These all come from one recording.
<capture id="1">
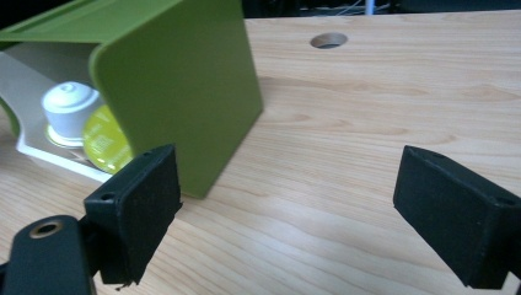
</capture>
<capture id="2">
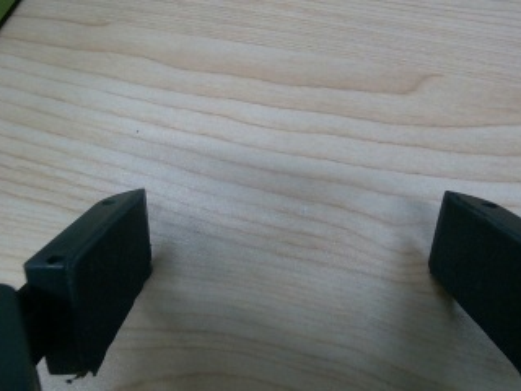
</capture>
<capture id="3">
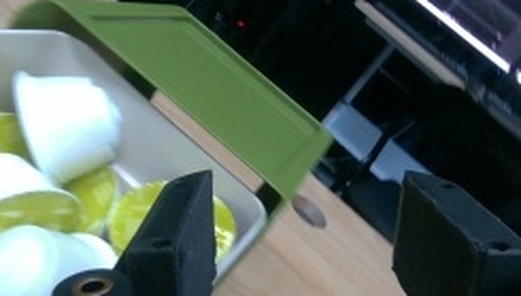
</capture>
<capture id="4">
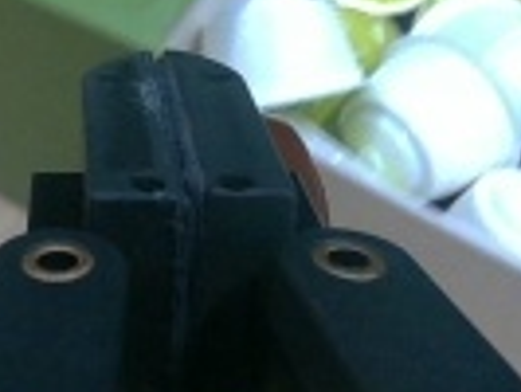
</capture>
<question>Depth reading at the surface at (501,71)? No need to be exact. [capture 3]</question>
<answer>169 centimetres.</answer>
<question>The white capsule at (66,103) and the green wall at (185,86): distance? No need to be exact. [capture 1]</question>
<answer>9 centimetres.</answer>
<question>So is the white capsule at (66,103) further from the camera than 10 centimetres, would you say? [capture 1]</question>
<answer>Yes.</answer>
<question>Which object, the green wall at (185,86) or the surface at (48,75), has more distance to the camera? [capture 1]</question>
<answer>The surface at (48,75).</answer>
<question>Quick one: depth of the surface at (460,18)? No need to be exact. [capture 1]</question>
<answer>34 centimetres.</answer>
